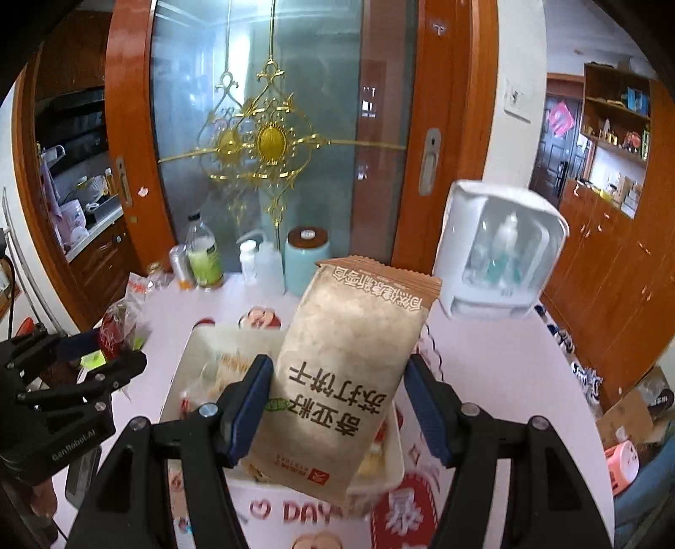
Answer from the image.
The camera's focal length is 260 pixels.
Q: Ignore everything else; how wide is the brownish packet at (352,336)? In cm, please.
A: Around 5.4 centimetres
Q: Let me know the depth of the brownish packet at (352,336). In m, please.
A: Around 0.112 metres
